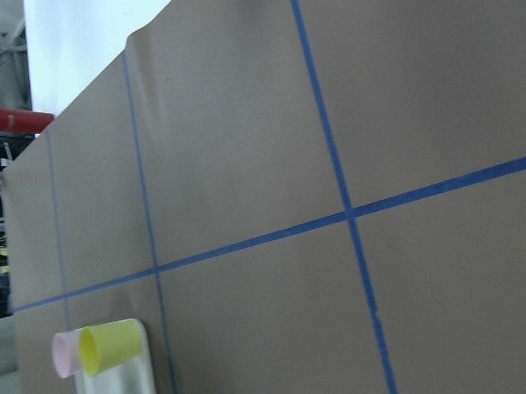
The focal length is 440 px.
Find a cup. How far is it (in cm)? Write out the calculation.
Position in the image: (107, 345)
Edge pixels: (79, 353), (141, 342)
Span in the image = sqrt((141 - 79)**2 + (353 - 342)**2) = 63 px
Real span ~ 9.9 cm
Distance = focal length * real span / span in the image = 440 * 9.9 / 63 = 69.1 cm
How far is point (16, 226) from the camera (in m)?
1.193
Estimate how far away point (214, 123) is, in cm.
60.7
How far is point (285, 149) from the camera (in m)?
0.517
